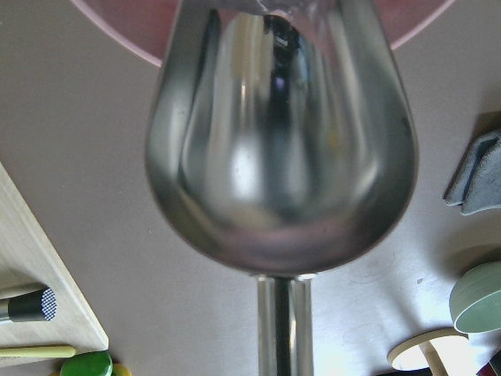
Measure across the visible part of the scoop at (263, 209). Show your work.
Actual size: about 8.1 cm
Endpoints: (160, 209), (403, 209)
Apparent size = 403 - 160 = 243 px
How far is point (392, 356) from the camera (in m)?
0.737
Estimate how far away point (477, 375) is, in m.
0.937
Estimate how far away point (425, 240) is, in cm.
49.5
